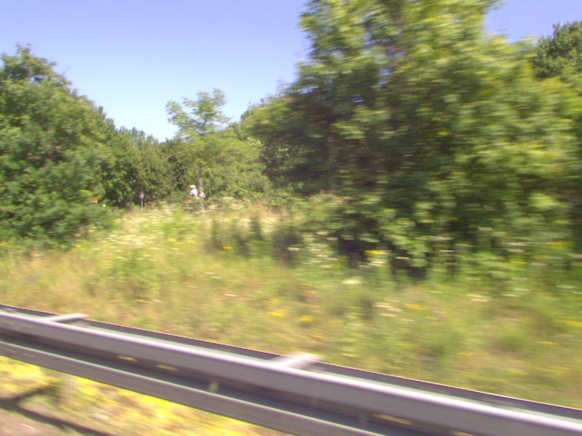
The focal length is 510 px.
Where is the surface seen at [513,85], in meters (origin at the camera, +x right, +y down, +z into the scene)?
(3.10, -1.78, 7.10)

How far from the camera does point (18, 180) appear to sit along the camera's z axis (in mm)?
10971

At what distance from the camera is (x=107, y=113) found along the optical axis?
214 ft

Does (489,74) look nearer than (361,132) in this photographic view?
Yes

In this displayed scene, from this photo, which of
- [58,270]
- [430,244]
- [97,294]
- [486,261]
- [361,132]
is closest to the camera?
[486,261]

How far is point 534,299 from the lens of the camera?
550cm

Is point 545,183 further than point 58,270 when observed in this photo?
No

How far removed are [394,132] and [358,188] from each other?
0.90m

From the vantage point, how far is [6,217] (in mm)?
11255

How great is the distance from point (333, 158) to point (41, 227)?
20.8 feet

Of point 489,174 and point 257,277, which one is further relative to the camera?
point 257,277

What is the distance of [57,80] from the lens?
1140cm

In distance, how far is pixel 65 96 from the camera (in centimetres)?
1264

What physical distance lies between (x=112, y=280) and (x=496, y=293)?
540cm

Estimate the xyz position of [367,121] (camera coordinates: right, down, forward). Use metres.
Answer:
(1.03, -1.24, 6.86)

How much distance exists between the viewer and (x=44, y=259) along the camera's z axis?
9.29m

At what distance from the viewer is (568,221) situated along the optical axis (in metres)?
6.81

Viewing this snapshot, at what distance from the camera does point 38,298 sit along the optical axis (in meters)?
7.44

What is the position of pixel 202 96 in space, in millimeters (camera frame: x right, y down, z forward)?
(-3241, -4258, 18580)

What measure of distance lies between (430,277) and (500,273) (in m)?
0.90

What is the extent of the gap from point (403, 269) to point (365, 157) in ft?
6.61

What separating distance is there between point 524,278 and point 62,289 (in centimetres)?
651

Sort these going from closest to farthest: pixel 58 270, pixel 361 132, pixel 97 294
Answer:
pixel 361 132
pixel 97 294
pixel 58 270
